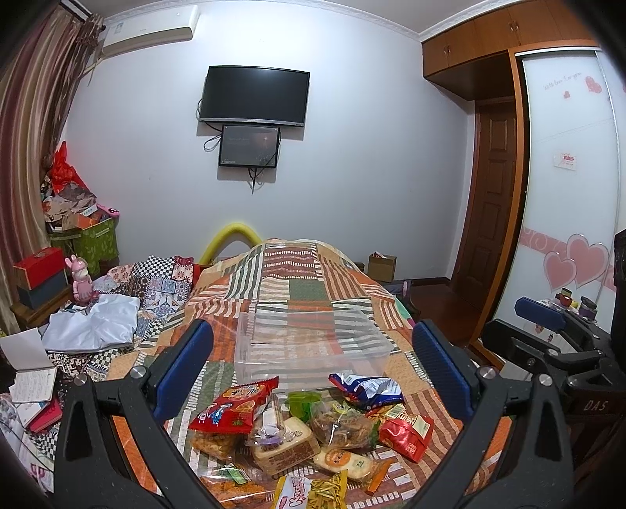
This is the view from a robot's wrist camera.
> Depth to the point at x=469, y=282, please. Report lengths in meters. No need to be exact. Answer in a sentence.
By my estimate, the point at x=469, y=282 is 2.0 m from the camera.
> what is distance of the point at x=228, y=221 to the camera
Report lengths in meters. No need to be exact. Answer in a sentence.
The point at x=228, y=221 has a depth from the camera of 1.6 m.
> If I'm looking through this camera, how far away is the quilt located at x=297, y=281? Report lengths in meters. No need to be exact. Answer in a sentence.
From the viewpoint of this photo, the quilt located at x=297, y=281 is 0.7 m away.
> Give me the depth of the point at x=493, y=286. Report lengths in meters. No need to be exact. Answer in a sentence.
The point at x=493, y=286 is at a depth of 1.2 m.
